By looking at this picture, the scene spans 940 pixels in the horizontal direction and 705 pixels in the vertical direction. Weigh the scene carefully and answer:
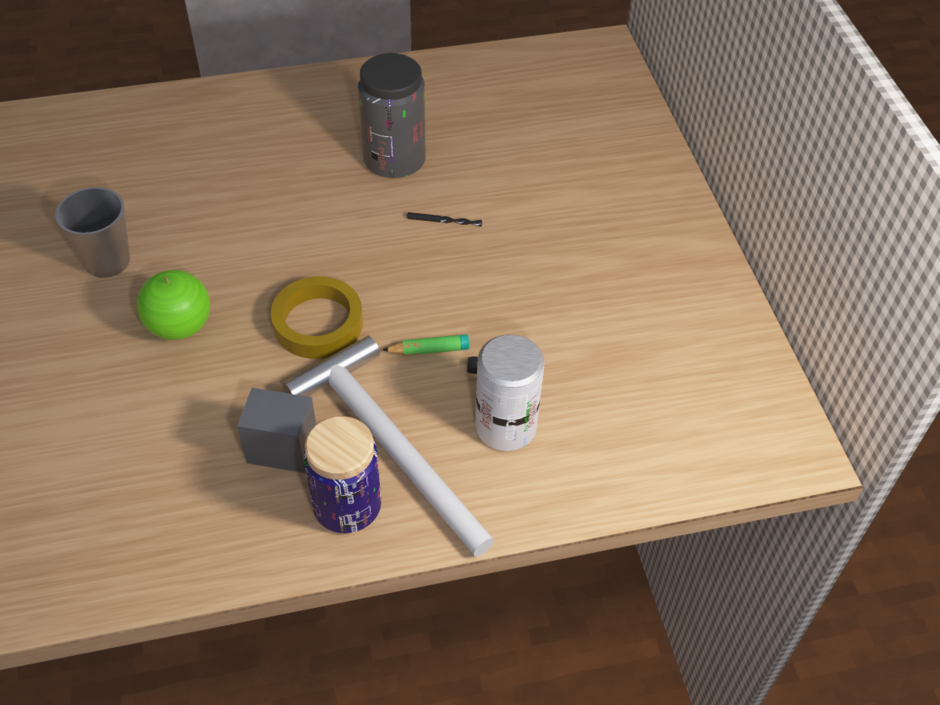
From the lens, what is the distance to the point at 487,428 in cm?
116.1

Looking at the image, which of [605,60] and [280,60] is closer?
[605,60]

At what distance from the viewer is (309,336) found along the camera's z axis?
1.245 meters

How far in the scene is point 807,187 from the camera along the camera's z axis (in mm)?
1193

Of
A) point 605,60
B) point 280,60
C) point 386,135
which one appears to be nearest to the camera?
point 386,135

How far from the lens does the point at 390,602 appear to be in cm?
201.3

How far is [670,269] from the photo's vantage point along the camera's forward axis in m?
1.351

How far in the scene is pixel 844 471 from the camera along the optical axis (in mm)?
1177

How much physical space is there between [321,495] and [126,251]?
1.460ft

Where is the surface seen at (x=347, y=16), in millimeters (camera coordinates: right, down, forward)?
(-301, -824, 2750)

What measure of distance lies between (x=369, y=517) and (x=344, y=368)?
0.186m

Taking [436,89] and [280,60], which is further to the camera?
[280,60]

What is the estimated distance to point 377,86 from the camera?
1330 millimetres

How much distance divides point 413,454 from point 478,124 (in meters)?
0.549

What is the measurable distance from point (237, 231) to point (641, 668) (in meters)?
1.073

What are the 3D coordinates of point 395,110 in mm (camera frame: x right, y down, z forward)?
(-90, -290, 1345)

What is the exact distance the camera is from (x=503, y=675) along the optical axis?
193.3 cm
